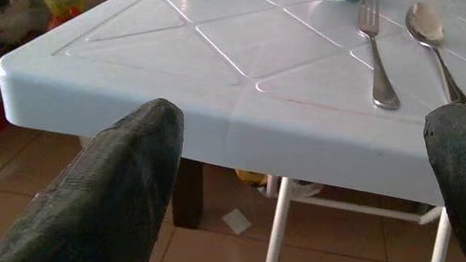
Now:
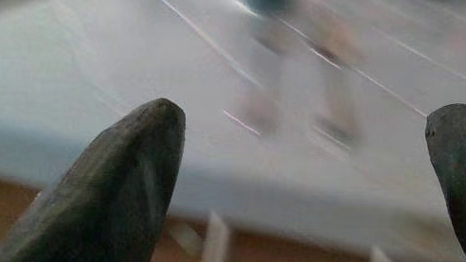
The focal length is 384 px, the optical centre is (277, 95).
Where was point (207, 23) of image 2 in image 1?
[292, 6]
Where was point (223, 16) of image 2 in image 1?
[303, 0]
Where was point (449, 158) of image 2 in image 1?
on the gripper
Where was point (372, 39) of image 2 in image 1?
[449, 20]
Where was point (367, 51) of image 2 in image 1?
[448, 31]
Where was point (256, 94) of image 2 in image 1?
[364, 69]
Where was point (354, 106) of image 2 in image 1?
[457, 81]
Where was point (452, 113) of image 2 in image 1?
on the gripper
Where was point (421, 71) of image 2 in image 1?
out of view
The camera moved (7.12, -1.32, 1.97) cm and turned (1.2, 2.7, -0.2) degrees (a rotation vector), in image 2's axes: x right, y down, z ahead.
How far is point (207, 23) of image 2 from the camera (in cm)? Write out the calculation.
Match in image 1: (292, 6)
Lens distortion: small
With the camera's turn undone = (292, 6) rotated by (-1.2, -2.7, 0.2) degrees = (274, 15)
Parallax in x = 274 − 207 = 67 px
Pixels from centre = 274 − 277 = -3 px
Depth = (focal length × move right − pixels from centre × move ahead) ÷ parallax = (384 × 7.12 − (-3) × 1.97) ÷ 67 = (2734.08 − (-5.91)) ÷ 67 = 2739.99 ÷ 67 = 40.9 cm
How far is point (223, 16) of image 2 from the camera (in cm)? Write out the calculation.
Match in image 1: (303, 0)
Lens distortion: small
With the camera's turn undone = (303, 0) rotated by (-1.2, -2.7, 0.2) degrees = (285, 9)
Parallax in x = 285 − 223 = 62 px
Pixels from centre = 285 − 277 = 8 px
Depth = (focal length × move right − pixels from centre × move ahead) ÷ parallax = (384 × 7.12 − 8 × 1.97) ÷ 62 = (2734.08 − 15.76) ÷ 62 = 2718.32 ÷ 62 = 43.8 cm
